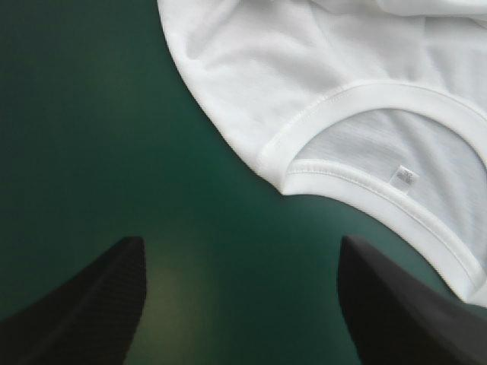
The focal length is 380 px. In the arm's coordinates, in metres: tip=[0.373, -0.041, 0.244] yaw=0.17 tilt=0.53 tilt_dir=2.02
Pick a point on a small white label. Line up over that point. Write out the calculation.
Small white label: pixel (403, 177)
Going straight down, the gripper lands at: (280, 236)
Error right in the image ≈ 0.088 m
Error up in the image ≈ 0.040 m
Image right, in the arm's axes = (cos(yaw), sin(yaw)) = (cos(0.17), sin(0.17)) = (0.986, 0.169)
Image up, in the arm's axes = (-sin(yaw), cos(yaw)) = (-0.169, 0.986)
Move = error right × image right + error up × image up = 0.088 × (0.986, 0.169) + 0.040 × (-0.169, 0.986) = (0.080, 0.054) m
Target = tip + move = (0.373, -0.041) + (0.080, 0.054) = (0.453, 0.013) m
Distance to move = √(0.080² + 0.054²) = 0.097 m
Lined up to begin with (within 0.02 m)? 0.097 ≥ 0.02, so no
